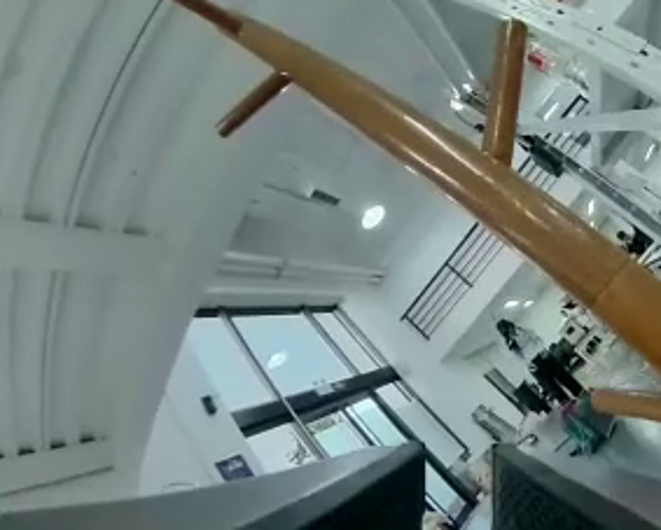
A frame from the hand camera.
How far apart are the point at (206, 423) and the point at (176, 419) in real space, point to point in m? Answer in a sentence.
The 3D distance between the point at (206, 423) and the point at (176, 419) comes to 0.28 meters.
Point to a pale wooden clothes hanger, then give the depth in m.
I can't spot any pale wooden clothes hanger.
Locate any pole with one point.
(648, 304)
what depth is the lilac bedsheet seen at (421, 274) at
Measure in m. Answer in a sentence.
This image doesn't seem to have a lilac bedsheet in it.
